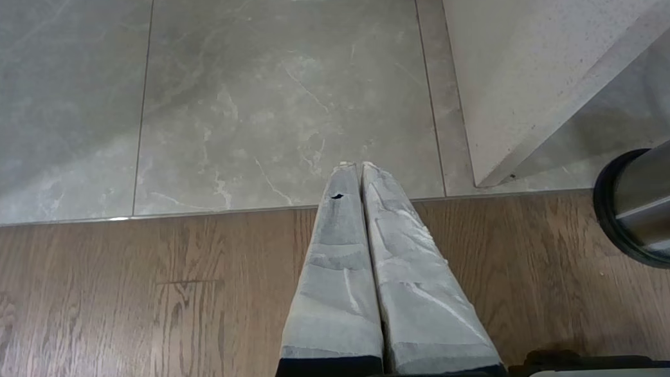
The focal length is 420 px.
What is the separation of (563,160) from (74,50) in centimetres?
108.1

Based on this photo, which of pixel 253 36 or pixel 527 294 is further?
pixel 253 36

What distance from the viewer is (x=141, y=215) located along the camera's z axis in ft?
2.629

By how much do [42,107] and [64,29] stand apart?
20.6cm

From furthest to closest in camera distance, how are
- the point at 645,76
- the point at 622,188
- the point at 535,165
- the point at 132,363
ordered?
the point at 645,76 → the point at 535,165 → the point at 622,188 → the point at 132,363

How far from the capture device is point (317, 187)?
0.823 meters

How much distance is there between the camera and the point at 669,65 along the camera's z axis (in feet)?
3.004

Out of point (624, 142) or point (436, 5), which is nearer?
point (624, 142)

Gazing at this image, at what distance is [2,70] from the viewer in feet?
2.997

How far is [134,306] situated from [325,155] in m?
0.459

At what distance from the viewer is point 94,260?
77.1 cm

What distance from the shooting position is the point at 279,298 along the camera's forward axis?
752 millimetres

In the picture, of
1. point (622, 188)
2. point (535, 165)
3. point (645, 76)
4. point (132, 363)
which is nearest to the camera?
point (132, 363)

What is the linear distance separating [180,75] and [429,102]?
21.38 inches

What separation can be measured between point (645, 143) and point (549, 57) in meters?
0.485

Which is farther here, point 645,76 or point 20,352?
point 645,76

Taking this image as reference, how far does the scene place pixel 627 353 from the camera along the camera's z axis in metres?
0.725

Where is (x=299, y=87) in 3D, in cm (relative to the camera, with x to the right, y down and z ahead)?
(-7.6, -21.6, 90.4)

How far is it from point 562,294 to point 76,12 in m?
1.204

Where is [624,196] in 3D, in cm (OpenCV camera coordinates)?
(51.6, 1.5, 75.6)

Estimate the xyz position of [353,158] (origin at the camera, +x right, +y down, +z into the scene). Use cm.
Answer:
(3.6, -5.8, 84.7)

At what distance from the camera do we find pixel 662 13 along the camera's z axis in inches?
14.78

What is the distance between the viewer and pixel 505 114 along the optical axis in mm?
667
